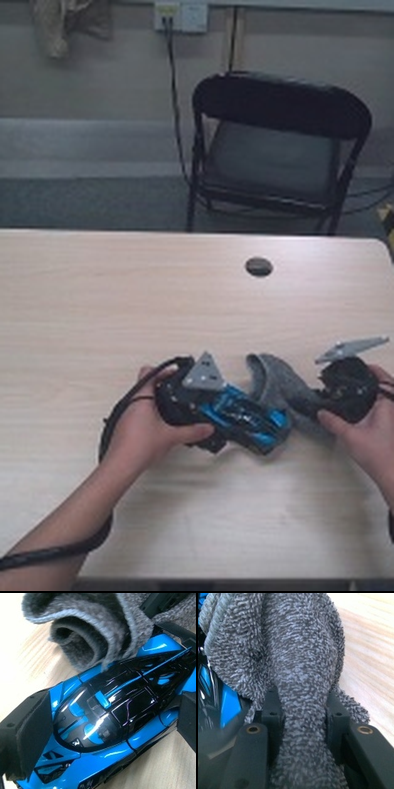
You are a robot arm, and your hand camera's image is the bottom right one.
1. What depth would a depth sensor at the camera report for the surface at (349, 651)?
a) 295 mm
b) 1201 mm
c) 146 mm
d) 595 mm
c
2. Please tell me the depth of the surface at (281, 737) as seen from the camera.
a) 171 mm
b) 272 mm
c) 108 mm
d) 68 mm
d
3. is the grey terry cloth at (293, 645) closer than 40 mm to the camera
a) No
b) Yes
a
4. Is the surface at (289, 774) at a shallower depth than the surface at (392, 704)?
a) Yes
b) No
a
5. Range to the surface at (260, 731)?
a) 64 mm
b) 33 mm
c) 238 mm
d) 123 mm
a
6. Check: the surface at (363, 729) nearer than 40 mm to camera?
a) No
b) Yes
a
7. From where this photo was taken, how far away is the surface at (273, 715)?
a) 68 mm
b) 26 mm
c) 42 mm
a
